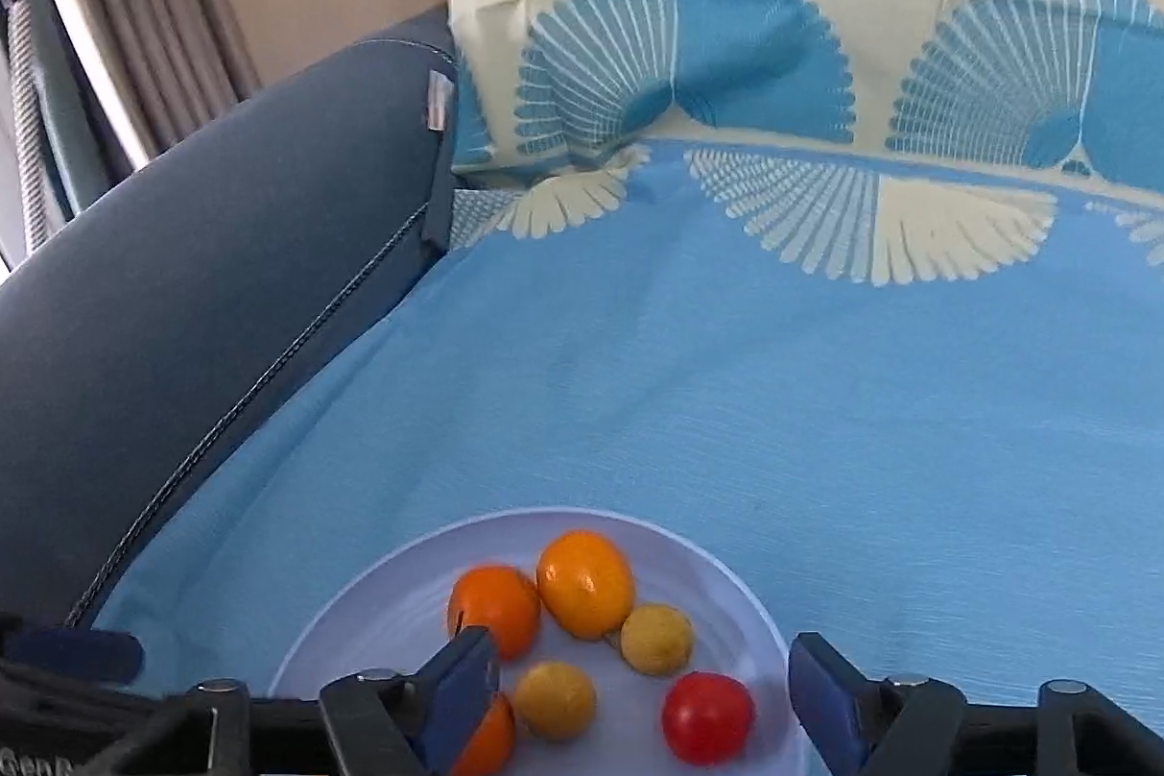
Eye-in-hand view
the cherry tomato at (708, 713) physical width (cm): 2.7
the small yellow-brown fruit at (554, 700) width (real) (cm): 2.6
the round orange fruit at (585, 583) depth (from camera) (cm): 24.4
closer to viewer the small yellow-brown fruit at (554, 700) vs the blue cloth at (1012, 478): small yellow-brown fruit
